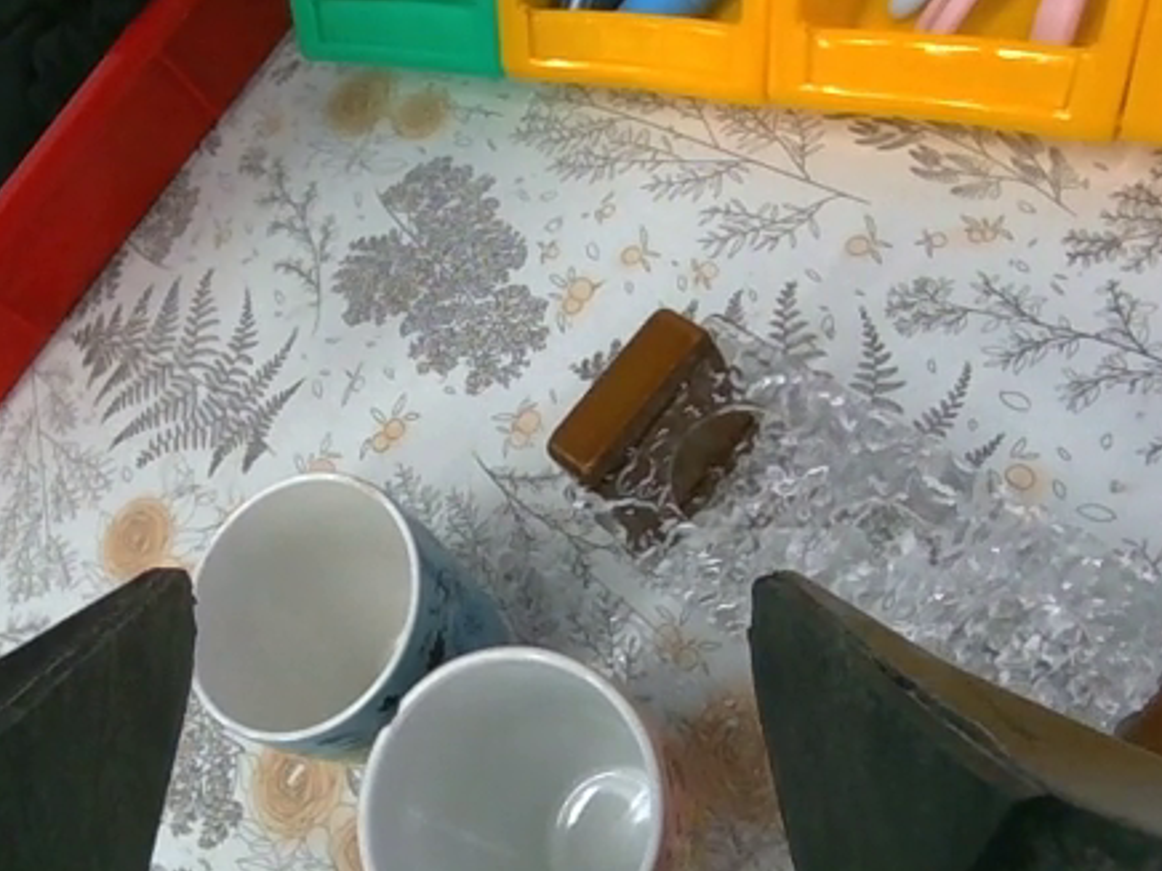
### distance from camera to the pink-lined mug at pixel (518, 811)?
roughly 364 mm

### Set the gripper width for the blue mug at pixel (345, 605): how wide is it?
roughly 85 mm

### What's the distance to the pink toothbrush at pixel (950, 6) from the camera position?
roughly 423 mm

### What's the straight distance from the pink-lined mug at pixel (518, 811) over to the pink toothbrush at pixel (950, 6)?
roughly 327 mm

